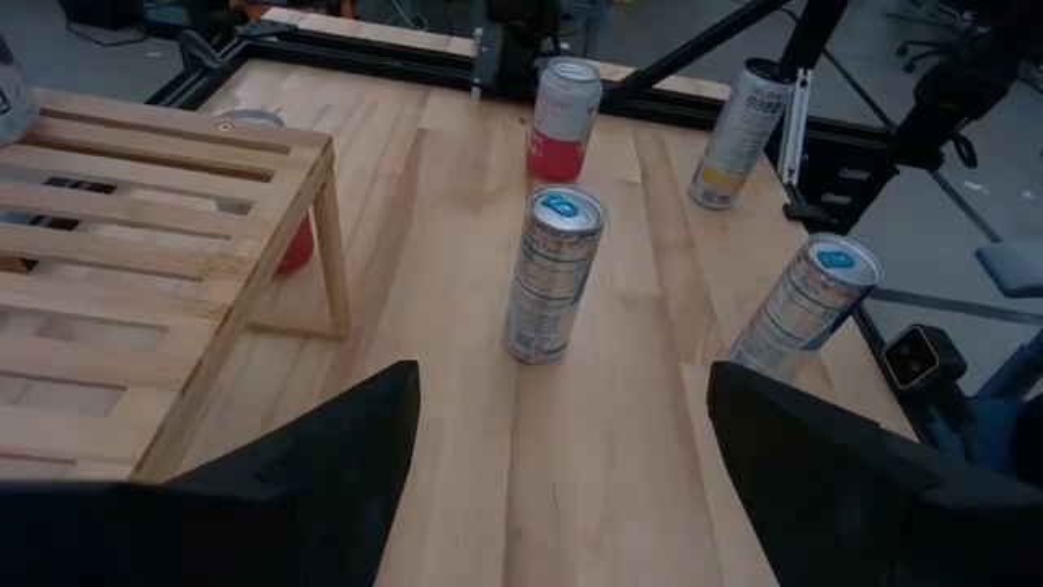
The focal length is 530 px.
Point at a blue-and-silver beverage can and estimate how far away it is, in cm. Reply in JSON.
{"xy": [831, 276], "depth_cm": 34.3}
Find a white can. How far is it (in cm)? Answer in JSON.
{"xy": [571, 80], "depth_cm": 52.6}
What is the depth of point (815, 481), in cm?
7.5
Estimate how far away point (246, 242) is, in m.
0.233
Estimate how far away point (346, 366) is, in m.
0.396
